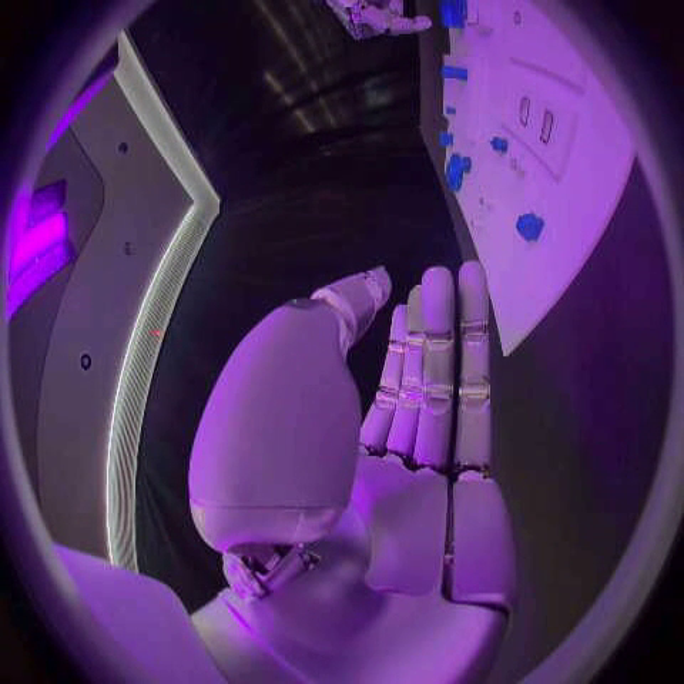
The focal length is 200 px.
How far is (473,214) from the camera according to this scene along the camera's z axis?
0.258 meters

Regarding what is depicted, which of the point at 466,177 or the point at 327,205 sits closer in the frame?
the point at 466,177

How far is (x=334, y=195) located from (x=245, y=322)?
77.9cm

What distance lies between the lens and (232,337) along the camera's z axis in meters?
0.904

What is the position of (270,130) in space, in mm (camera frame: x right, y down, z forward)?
(-570, -1286, 1082)

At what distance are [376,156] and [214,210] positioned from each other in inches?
57.42

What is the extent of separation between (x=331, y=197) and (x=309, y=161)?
49.6cm

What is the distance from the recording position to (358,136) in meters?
1.218

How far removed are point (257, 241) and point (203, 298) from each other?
46.7cm

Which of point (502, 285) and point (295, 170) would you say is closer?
point (502, 285)

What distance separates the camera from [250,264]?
104.8cm

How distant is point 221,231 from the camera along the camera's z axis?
50.35 inches

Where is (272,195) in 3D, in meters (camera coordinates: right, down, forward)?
(-0.533, -0.863, 1.231)

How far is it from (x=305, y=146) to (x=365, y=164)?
589 mm

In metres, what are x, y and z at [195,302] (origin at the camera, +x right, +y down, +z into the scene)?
(-1.000, -0.213, 1.078)

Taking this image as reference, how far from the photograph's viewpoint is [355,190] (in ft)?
3.387

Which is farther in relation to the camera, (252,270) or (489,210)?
(252,270)

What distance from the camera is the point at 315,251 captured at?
95.4 centimetres

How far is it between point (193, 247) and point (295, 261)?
3.531 feet

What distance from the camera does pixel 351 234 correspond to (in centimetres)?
93.5

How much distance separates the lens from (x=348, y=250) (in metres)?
0.909
